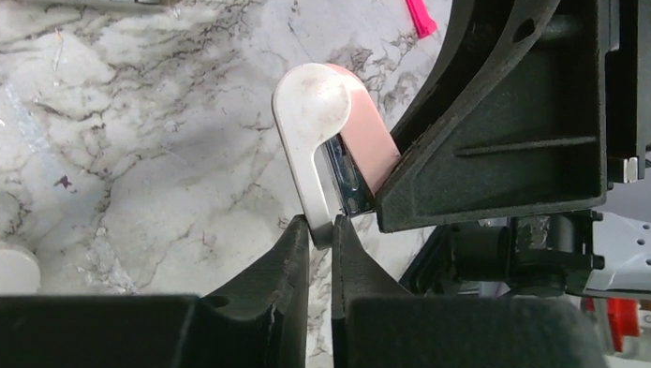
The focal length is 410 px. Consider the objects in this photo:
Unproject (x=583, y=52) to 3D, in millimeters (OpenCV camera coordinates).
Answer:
(87, -44, 131)

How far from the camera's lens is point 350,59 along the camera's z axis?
36.5 cm

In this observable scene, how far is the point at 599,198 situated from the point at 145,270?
8.17 inches

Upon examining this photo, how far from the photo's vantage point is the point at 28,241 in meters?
0.179

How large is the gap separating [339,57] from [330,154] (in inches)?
9.21

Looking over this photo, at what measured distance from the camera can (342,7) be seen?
0.364m

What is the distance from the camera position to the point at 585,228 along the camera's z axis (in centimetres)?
37.0

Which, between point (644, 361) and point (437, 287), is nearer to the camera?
point (437, 287)

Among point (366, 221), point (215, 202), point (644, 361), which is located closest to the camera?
point (215, 202)

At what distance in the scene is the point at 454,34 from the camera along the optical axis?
0.574 ft

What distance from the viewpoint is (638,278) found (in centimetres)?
34.1

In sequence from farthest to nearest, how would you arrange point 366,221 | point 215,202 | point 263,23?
point 366,221, point 263,23, point 215,202

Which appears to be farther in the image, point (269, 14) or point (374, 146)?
point (269, 14)

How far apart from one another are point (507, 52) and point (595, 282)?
1.047 feet

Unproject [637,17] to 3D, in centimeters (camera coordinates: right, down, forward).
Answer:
(10.4, -5.6, 12.8)

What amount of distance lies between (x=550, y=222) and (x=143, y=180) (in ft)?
1.167

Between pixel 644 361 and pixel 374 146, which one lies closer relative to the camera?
pixel 374 146

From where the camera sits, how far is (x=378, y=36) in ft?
1.332

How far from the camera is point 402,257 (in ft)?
1.319

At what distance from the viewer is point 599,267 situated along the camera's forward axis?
0.346m

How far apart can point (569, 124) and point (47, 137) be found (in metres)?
0.218

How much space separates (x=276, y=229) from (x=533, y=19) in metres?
0.205

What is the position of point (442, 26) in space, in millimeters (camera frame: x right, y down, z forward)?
(157, -210, 528)
